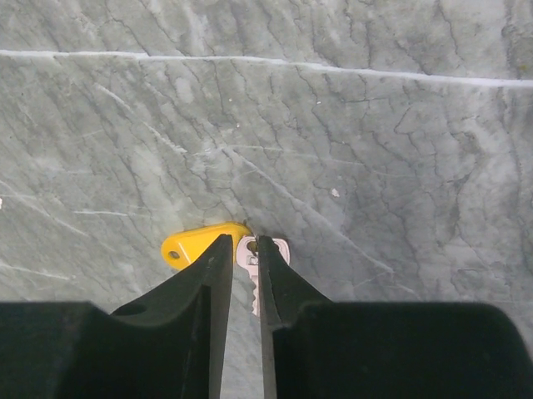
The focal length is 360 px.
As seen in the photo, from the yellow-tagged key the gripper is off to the right.
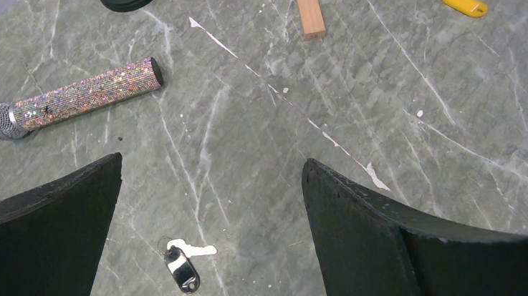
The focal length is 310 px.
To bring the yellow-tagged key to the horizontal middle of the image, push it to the left.
